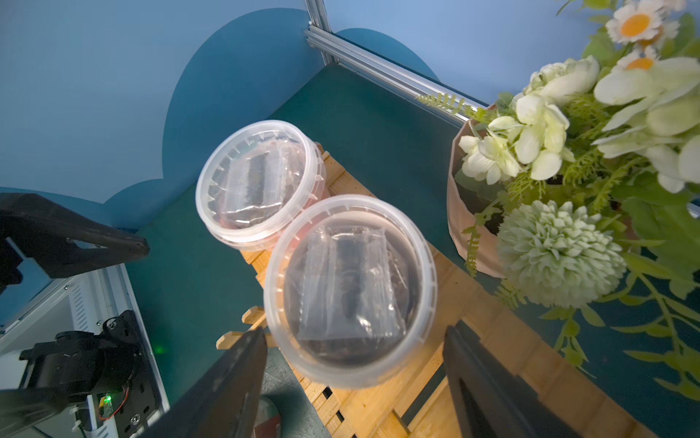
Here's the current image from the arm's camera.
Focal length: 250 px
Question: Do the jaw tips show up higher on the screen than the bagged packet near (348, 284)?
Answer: No.

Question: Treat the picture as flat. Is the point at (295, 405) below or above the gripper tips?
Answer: Below.

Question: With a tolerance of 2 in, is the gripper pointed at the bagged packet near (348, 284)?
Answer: Yes.

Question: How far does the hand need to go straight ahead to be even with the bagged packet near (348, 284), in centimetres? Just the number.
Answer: 1.2

